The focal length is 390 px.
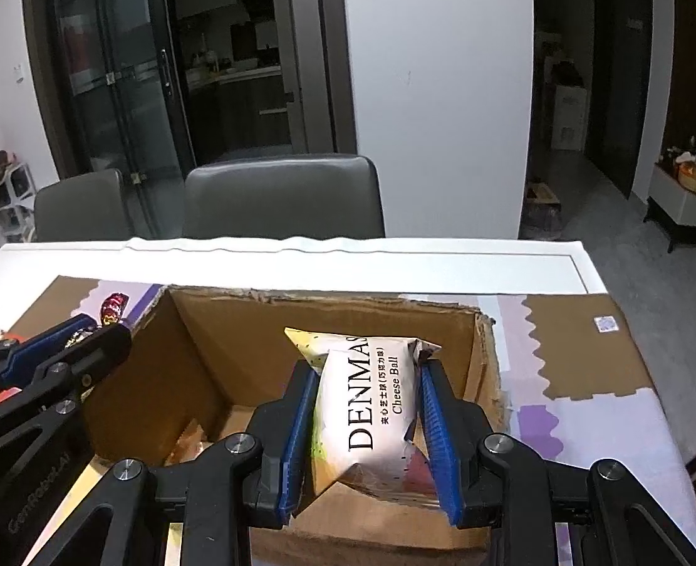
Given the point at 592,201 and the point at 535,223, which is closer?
the point at 535,223

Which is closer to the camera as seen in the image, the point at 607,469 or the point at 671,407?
the point at 607,469

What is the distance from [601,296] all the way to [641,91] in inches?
94.26

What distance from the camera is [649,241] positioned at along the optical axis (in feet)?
5.577

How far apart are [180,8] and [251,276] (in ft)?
11.963

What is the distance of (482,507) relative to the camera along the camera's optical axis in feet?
0.199

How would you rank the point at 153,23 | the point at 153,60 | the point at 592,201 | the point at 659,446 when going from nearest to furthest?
the point at 659,446, the point at 153,23, the point at 153,60, the point at 592,201

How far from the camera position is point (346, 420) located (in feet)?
0.294

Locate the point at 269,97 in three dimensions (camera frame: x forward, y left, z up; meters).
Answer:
(3.033, 0.696, 1.595)

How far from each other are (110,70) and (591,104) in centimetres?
338.3

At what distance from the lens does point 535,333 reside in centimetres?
39.8

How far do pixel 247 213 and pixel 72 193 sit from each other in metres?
0.556

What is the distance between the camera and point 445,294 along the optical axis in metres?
0.474

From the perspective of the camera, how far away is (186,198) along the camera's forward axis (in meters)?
0.667

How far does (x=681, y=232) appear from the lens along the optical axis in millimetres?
1563

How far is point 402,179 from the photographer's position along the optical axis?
1312 mm

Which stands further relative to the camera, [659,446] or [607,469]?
[659,446]

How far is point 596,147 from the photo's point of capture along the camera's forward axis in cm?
257.8

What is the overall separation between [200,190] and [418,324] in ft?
1.836

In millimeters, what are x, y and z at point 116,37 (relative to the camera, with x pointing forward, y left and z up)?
(1198, 1025, 1036)

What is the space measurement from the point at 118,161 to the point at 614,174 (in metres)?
3.216

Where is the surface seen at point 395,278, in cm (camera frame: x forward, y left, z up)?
(50.8, -6.3, 0.6)

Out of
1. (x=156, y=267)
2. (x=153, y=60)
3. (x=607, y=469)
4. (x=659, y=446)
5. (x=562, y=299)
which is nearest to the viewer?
(x=607, y=469)
